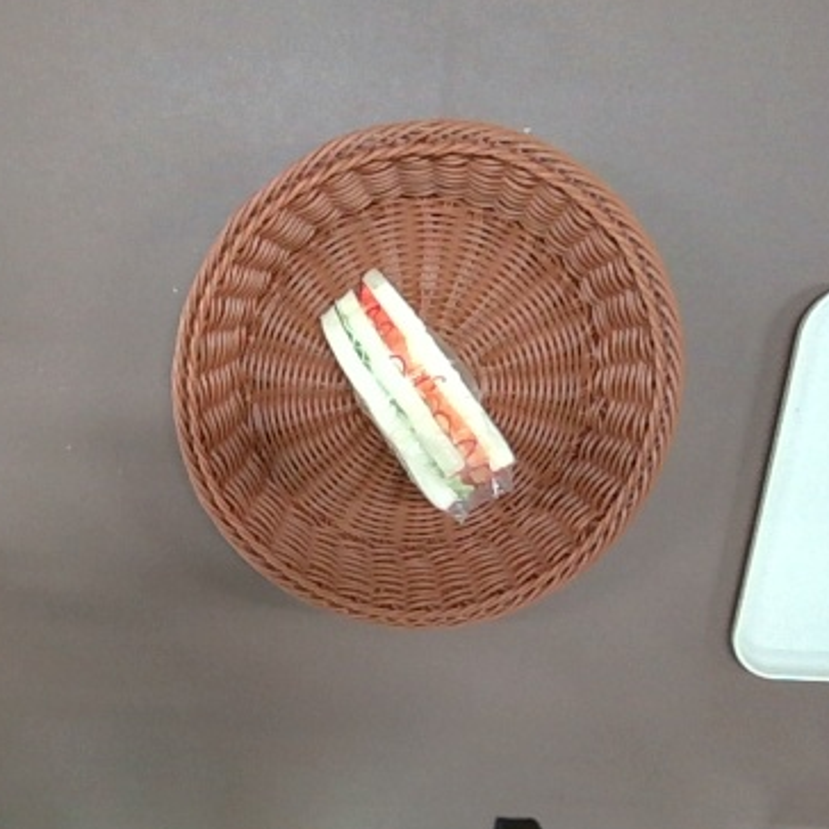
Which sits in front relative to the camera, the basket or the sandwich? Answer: the sandwich
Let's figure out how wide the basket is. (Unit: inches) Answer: about 11.4 in
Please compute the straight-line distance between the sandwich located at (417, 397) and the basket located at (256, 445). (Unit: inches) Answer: about 5.2 in
